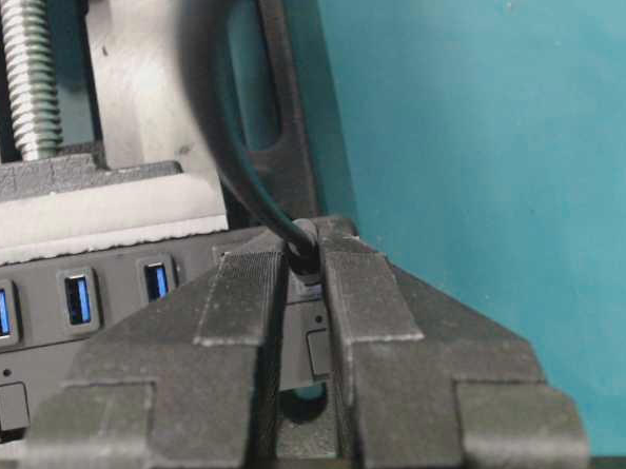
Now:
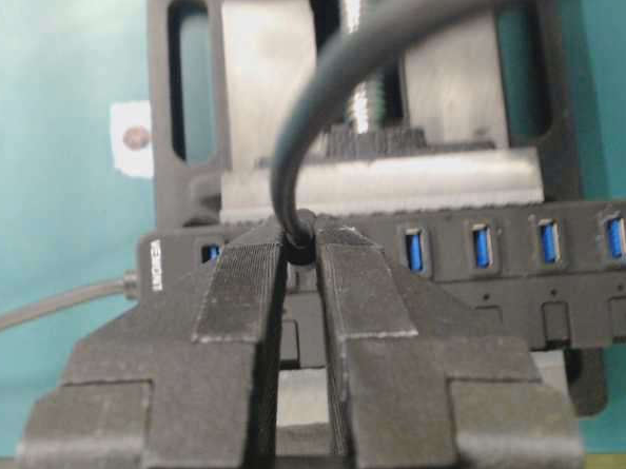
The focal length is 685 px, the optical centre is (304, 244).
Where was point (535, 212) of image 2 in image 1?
[219, 242]
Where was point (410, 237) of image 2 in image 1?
[76, 283]
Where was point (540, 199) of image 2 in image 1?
[224, 227]
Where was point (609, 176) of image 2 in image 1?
[354, 182]
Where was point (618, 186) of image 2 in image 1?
[363, 192]
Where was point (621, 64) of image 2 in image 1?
[360, 60]
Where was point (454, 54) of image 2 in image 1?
[151, 63]
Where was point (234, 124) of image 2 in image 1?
out of view
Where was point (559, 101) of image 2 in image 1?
[287, 106]
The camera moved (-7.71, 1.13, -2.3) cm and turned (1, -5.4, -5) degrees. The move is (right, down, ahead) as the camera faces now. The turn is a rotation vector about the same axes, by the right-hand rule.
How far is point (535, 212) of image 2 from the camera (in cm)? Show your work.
Match in image 1: (219, 242)
Lens distortion: small
Without the rotation = (219, 242) rotated by (-1, 5.4, 5) degrees = (284, 249)
Parallax in x = 284 - 535 = -251 px
Pixels from centre = 284 - 304 = -20 px
Depth = (focal length * move right - pixels from centre * move ahead) / parallax = (685 * (-7.71) - (-20) * (-2.3)) / (-251) = (-5281.35 - 46) / (-251) = -5327.35 / (-251) = 21.2 cm
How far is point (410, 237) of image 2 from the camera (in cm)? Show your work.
Match in image 1: (76, 283)
Lens distortion: small
Without the rotation = (76, 283) rotated by (-1, 5.4, 5) degrees = (143, 277)
Parallax in x = 143 - 410 = -267 px
Pixels from centre = 143 - 304 = -161 px
Depth = (focal length * move right - pixels from centre * move ahead) / parallax = (685 * (-7.71) - (-161) * (-2.3)) / (-267) = (-5281.35 - 370.3) / (-267) = -5651.65 / (-267) = 21.2 cm
